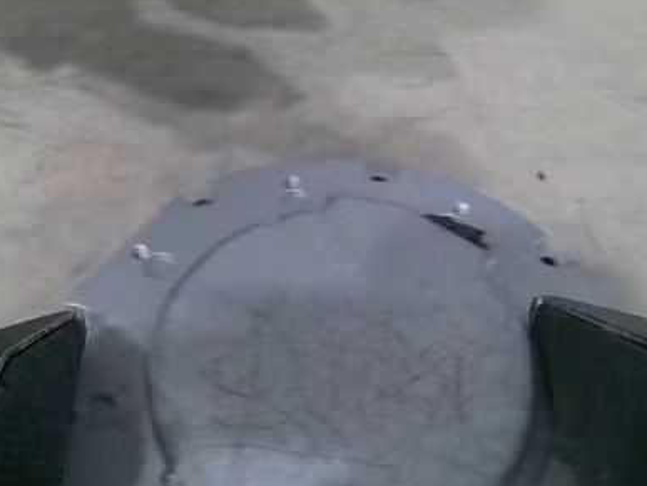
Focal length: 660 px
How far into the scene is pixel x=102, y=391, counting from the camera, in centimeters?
Approx. 9.4 centimeters

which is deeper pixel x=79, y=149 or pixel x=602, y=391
Pixel x=79, y=149

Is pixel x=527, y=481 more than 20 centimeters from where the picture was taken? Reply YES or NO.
NO

